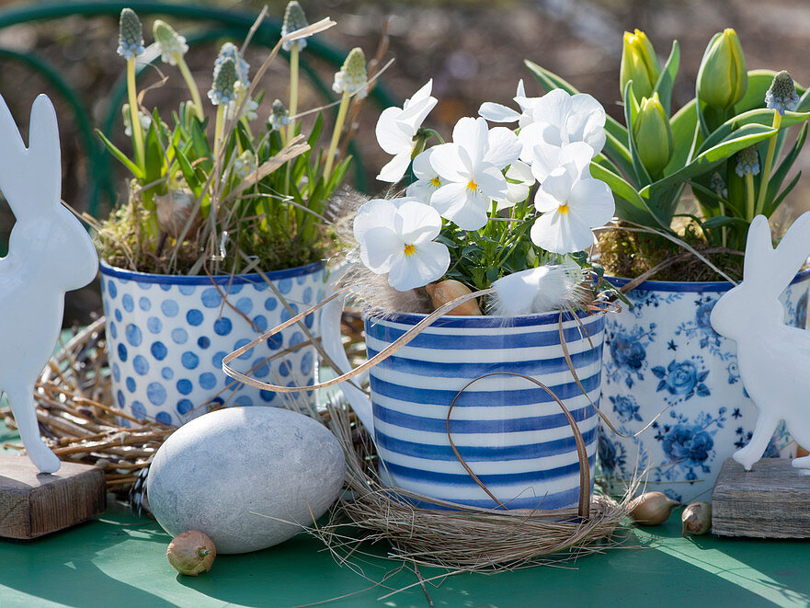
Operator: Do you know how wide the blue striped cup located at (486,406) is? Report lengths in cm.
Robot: 8.2
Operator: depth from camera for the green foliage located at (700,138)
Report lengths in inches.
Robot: 25.7
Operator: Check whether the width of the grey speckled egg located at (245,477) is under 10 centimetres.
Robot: Yep
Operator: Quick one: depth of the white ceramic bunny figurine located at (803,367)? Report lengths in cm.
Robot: 59.9
